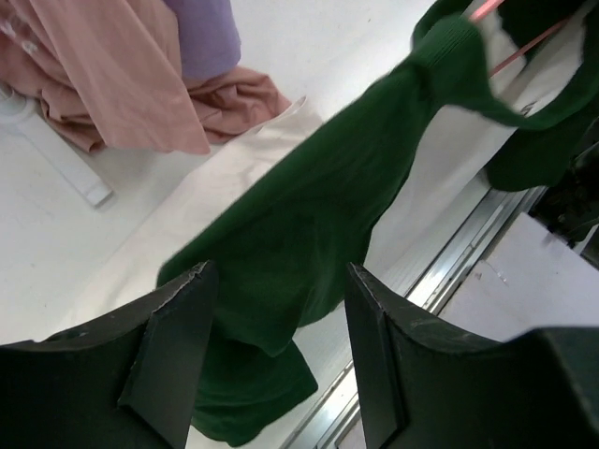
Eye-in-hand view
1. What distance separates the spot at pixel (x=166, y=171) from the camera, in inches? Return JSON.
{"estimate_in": 18.7}
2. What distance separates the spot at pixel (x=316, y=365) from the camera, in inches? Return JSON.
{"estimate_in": 15.9}
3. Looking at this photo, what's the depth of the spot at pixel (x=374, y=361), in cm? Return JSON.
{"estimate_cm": 9.1}
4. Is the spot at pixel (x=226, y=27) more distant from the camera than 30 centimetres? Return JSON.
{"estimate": true}
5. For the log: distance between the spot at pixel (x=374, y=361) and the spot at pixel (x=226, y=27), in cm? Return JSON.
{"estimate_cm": 36.1}
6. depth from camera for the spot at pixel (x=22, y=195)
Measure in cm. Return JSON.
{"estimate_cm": 45.7}
